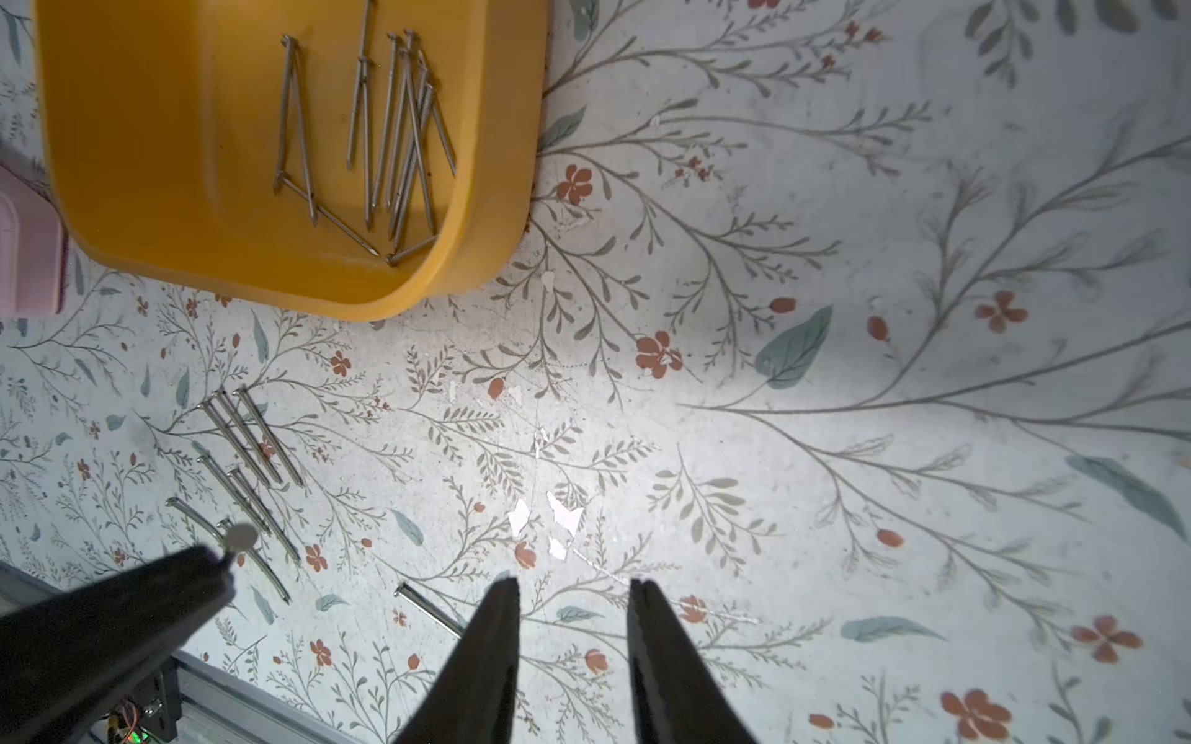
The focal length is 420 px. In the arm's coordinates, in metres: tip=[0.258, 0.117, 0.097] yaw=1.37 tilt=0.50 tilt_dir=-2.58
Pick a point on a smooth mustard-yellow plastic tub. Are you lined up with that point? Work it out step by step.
Smooth mustard-yellow plastic tub: at (159, 75)
Spot straight below the gripper: (656, 465)
Offset right in the picture ≈ -0.266 m
Offset up in the picture ≈ 0.178 m
Picture right, in the arm's axes = (cos(yaw), sin(yaw)) = (cos(1.37), sin(1.37)) = (0.199, 0.980)
Picture up, in the arm's axes = (-sin(yaw), cos(yaw)) = (-0.980, 0.199)
Move = offset right × picture right + offset up × picture up = -0.266 × (0.199, 0.980) + 0.178 × (-0.980, 0.199) = (-0.227, -0.225) m
Target = tip + move = (0.258, 0.117) + (-0.227, -0.225) = (0.031, -0.108) m
Distance to move = √((-0.227)² + (-0.225)²) = 0.320 m
Lined up (within 0.02 m)? 0.320 ≥ 0.02, so no
